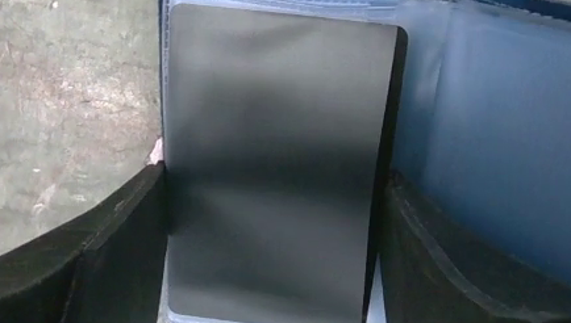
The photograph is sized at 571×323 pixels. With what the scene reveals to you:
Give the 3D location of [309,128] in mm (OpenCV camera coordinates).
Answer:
(6, -8, 132)

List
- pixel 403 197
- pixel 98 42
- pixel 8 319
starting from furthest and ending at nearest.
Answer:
pixel 98 42 → pixel 403 197 → pixel 8 319

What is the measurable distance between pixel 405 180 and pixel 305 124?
0.088 ft

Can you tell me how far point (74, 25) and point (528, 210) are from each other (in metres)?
0.12

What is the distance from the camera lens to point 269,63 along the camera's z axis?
5.04 inches

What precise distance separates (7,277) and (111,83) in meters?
0.08

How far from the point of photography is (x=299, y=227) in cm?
14.0

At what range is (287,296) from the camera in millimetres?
146

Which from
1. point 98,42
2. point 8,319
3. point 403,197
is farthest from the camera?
point 98,42

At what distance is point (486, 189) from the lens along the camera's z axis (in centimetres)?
13.0

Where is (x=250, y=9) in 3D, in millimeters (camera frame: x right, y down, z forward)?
(-8, -34, 124)

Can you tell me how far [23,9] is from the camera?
5.44 inches

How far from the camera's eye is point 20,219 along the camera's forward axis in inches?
6.37

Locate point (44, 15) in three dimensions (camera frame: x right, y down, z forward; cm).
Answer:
(-5.9, -3.6, 13.9)

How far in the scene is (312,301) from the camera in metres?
0.15

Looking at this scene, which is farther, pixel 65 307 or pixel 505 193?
pixel 505 193

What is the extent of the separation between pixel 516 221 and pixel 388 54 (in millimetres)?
47

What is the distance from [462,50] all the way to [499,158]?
0.03m

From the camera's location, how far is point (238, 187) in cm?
13.8

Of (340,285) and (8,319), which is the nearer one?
(8,319)

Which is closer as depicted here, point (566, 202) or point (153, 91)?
point (566, 202)

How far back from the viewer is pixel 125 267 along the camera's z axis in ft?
0.34
